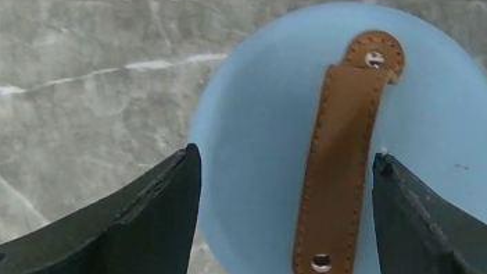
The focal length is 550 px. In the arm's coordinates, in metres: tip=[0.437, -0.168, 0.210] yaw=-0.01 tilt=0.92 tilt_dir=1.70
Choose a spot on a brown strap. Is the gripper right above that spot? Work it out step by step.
Brown strap: pixel (326, 239)
Spot straight below the gripper: (302, 159)
Error right in the image ≈ 0.008 m
Error up in the image ≈ -0.023 m
Image right, in the arm's axes = (cos(yaw), sin(yaw)) = (cos(-0.01), sin(-0.01)) = (1.000, -0.010)
Image up, in the arm's axes = (-sin(yaw), cos(yaw)) = (0.010, 1.000)
Move = error right · image right + error up · image up = 0.008 · (1.000, -0.010) + (-0.023) · (0.010, 1.000) = (0.008, -0.023) m
Goal = tip + move = (0.437, -0.168) + (0.008, -0.023) = (0.445, -0.191) m
Distance to move = √(0.008² + (-0.023)²) = 0.024 m
Lined up (within 0.02 m)? 0.024 ≥ 0.02, so no
